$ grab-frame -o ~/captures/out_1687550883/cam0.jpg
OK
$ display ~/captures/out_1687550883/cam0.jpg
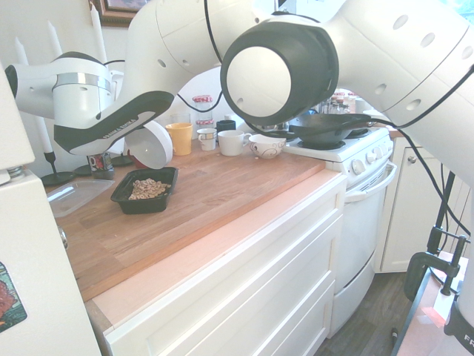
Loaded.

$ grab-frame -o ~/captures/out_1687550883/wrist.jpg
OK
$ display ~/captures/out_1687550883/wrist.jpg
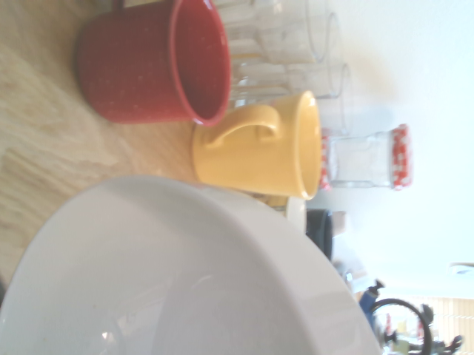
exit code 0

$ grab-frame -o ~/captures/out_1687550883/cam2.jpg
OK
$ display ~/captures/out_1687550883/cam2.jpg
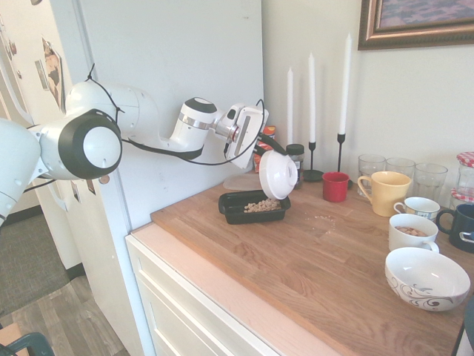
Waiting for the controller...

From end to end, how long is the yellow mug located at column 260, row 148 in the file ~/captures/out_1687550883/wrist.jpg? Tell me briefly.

Around 0.139 m long.

